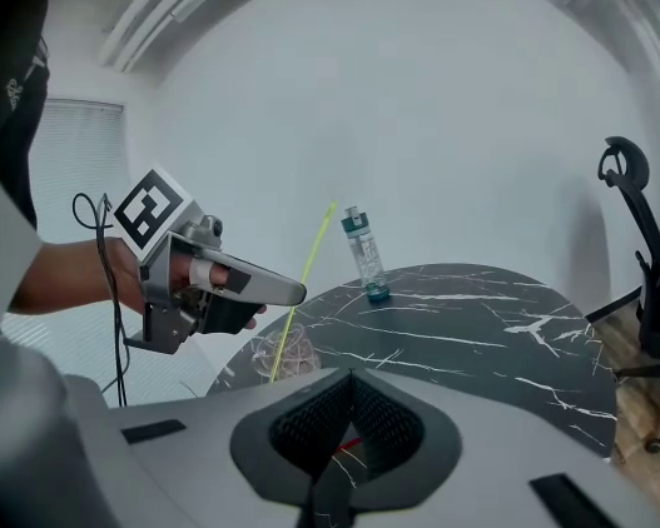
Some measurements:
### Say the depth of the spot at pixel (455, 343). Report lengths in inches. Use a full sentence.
The spot at pixel (455, 343) is at a depth of 9.7 in.

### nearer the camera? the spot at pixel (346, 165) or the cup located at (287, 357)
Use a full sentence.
Of the spot at pixel (346, 165) and the cup located at (287, 357), the lower depth value goes to the cup located at (287, 357).

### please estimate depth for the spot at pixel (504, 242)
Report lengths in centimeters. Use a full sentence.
From the viewpoint of this photo, the spot at pixel (504, 242) is 61.8 cm away.

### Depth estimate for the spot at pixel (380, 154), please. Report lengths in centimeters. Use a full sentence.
In this image, the depth of the spot at pixel (380, 154) is roughly 69.5 cm.

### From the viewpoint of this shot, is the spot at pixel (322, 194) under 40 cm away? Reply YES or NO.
NO

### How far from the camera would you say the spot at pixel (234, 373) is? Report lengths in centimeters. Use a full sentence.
The distance between the lens and the spot at pixel (234, 373) is 40.6 cm.

